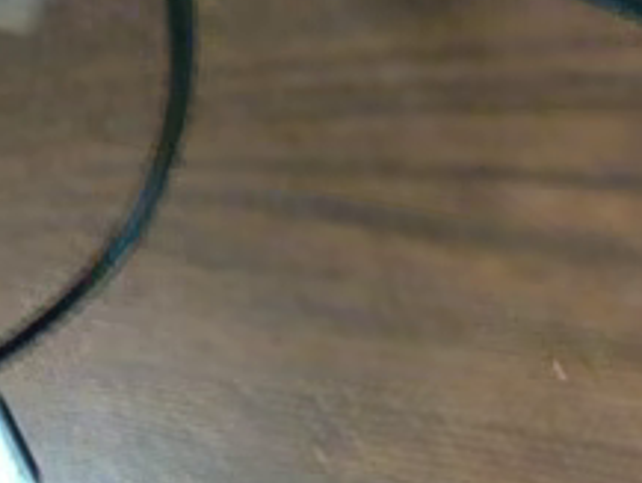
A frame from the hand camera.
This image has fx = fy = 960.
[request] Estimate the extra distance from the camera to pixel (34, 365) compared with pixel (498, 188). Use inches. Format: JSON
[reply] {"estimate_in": 1.5}
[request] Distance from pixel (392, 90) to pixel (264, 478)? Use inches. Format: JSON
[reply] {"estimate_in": 2.9}
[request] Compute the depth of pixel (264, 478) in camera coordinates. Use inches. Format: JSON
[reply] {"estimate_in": 7.1}
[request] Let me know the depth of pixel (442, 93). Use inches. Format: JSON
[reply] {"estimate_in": 6.7}
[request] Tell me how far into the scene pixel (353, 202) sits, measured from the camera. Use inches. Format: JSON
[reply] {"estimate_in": 6.9}
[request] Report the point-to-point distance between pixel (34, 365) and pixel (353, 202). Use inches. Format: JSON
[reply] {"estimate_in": 3.2}
